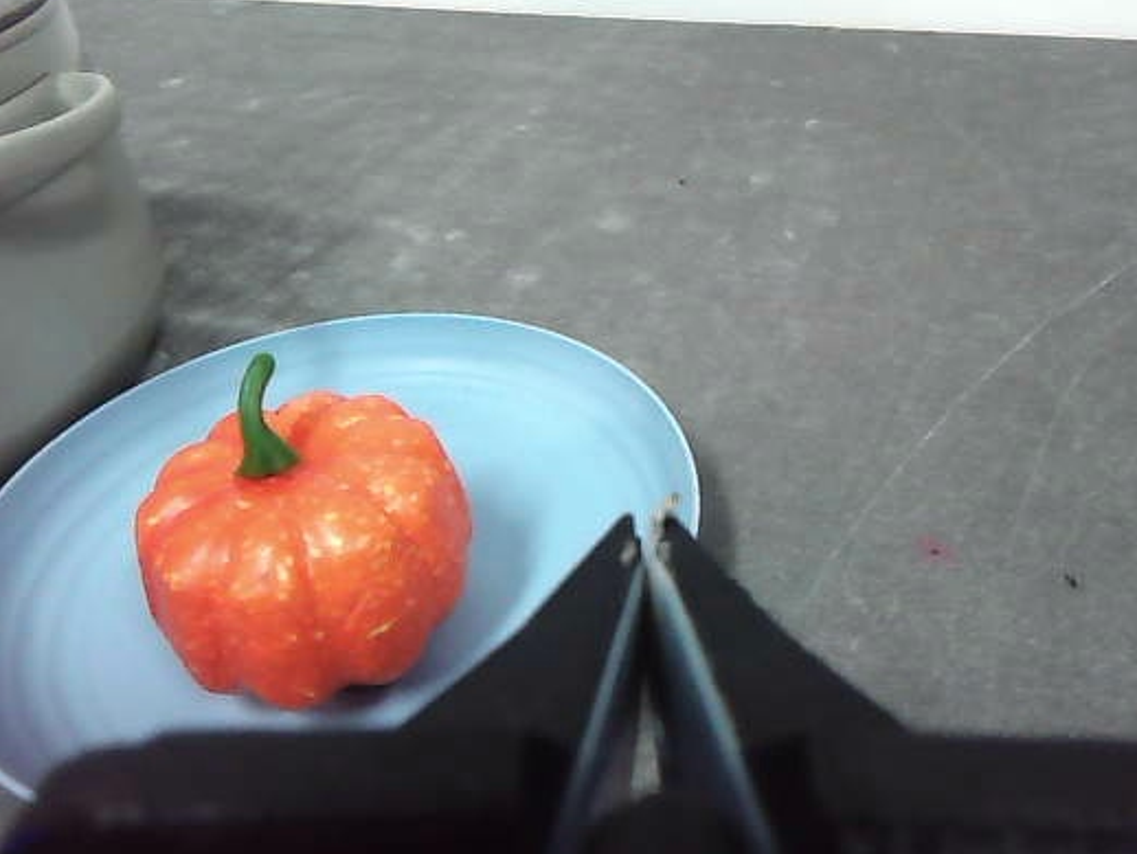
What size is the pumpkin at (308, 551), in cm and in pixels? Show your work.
Real size ≈ 7.2 cm
Opposite edges: (272, 411), (343, 688)
Apparent size = √((343 − 272)² + (688 − 411)²) = 286 px
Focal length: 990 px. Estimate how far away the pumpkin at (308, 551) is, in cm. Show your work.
Depth = focal length × real size ÷ apparent size = 990 × 7.2 ÷ 286 = 24.9 cm
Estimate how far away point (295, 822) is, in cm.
5.1
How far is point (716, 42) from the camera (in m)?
0.705
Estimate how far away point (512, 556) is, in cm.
29.0
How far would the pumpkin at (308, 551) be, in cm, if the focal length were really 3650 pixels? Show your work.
Depth = focal length × real size ÷ apparent size = 3650 × 7.2 ÷ 286 = 91.9 cm
